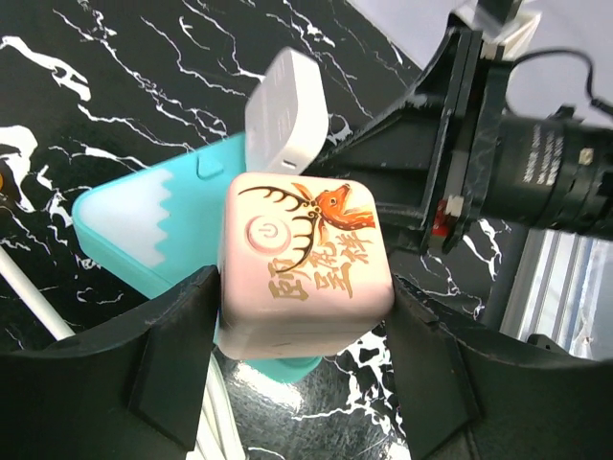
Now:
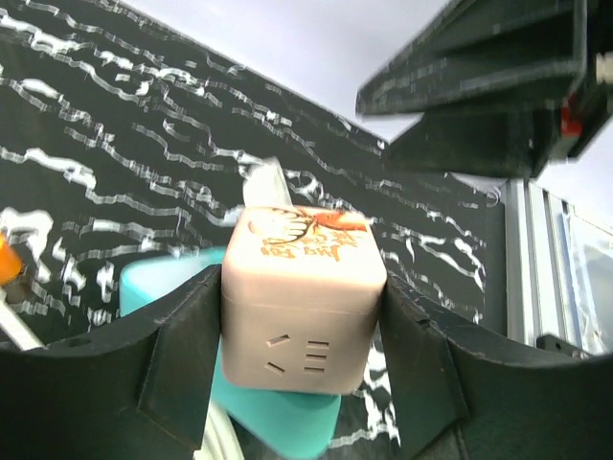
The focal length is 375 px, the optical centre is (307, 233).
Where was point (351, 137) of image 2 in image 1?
[400, 74]
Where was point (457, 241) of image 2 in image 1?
[483, 222]
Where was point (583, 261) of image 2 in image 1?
[602, 260]
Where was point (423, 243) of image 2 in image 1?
hidden
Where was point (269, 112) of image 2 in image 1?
[310, 26]
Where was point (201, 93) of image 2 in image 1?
out of view
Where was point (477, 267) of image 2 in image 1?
[495, 254]
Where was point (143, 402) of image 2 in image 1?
on the gripper
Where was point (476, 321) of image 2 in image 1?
[476, 311]
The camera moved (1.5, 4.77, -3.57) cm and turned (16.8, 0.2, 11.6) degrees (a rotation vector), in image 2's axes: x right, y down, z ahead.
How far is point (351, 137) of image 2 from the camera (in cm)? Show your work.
Match in image 1: (400, 74)
Lens distortion: small
Corrected for the turn = (400, 74) rotated by (-16.8, -0.2, -11.6) degrees = (371, 178)
Parallax in y = 178 − 137 = 41 px
Pixels from centre = 178 − 233 = -55 px
Depth = (focal length × move down − pixels from centre × move ahead) / parallax = (375 × 4.77 − (-55) × (-3.57)) / 41 = (1788.75 − 196.35) / 41 = 1592.4 / 41 = 38.8 cm
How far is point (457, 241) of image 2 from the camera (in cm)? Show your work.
Match in image 1: (483, 222)
Lens distortion: small
Corrected for the turn = (483, 222) rotated by (-16.8, -0.2, -11.6) degrees = (490, 297)
Parallax in y = 297 − 241 = 56 px
Pixels from centre = 297 − 233 = 64 px
Depth = (focal length × move down − pixels from centre × move ahead) / parallax = (375 × 4.77 − 64 × (-3.57)) / 56 = (1788.75 − (-228.48)) / 56 = 2017.23 / 56 = 36.0 cm
